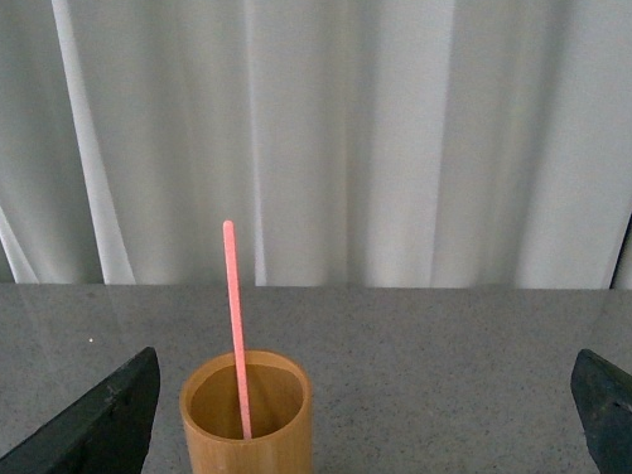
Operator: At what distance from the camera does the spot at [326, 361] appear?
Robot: 52.3 cm
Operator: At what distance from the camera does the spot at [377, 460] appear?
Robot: 41.3 cm
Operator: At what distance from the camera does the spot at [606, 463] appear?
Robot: 8.8 cm
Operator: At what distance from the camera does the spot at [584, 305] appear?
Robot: 60.4 cm
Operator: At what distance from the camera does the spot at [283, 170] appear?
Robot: 56.8 cm
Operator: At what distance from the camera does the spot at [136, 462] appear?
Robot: 8.9 cm
